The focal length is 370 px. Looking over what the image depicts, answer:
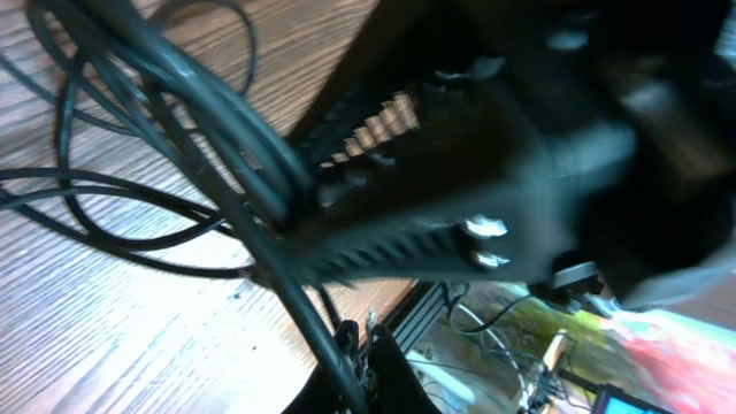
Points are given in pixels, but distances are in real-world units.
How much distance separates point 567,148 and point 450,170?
0.063 feet

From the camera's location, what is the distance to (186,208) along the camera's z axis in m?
0.209

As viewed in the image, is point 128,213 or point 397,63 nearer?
point 397,63

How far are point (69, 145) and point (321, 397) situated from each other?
0.565 feet

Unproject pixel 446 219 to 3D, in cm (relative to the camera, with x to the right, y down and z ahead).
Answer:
(1.5, 0.2, 7.2)

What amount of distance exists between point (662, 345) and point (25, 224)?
156.3 centimetres

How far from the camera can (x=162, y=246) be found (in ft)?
0.647

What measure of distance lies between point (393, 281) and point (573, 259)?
0.314 metres

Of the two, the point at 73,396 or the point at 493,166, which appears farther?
the point at 73,396

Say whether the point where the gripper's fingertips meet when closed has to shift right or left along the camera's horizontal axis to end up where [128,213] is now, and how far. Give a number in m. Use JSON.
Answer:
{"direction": "left", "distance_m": 0.122}

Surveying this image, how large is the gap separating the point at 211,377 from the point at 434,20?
27.2 centimetres

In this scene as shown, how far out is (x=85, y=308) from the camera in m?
0.189

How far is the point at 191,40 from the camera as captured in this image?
184mm

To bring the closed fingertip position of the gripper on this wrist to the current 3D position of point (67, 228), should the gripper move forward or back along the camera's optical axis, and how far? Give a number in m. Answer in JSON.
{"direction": "forward", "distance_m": 0.077}

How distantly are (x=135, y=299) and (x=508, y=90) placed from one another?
0.221 meters

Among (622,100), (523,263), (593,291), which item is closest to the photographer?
(622,100)

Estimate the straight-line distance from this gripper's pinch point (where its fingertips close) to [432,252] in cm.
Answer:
2.9

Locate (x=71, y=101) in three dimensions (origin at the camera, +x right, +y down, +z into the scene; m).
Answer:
(-0.128, -0.046, 0.159)

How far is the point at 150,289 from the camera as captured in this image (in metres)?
0.210

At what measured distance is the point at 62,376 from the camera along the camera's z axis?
0.629ft

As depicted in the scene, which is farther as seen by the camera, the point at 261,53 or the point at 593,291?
the point at 593,291

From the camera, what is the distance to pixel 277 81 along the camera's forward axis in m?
0.225

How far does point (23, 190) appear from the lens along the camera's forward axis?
0.157m

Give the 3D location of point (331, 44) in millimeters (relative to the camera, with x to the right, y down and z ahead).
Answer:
(-25, -107, 244)

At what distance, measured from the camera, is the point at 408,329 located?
0.414m

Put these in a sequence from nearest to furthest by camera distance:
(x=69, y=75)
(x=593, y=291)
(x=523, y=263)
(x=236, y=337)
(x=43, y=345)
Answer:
(x=523, y=263) < (x=69, y=75) < (x=43, y=345) < (x=236, y=337) < (x=593, y=291)

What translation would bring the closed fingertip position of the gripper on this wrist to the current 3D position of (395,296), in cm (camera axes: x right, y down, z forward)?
(2.9, 6.2, 31.1)
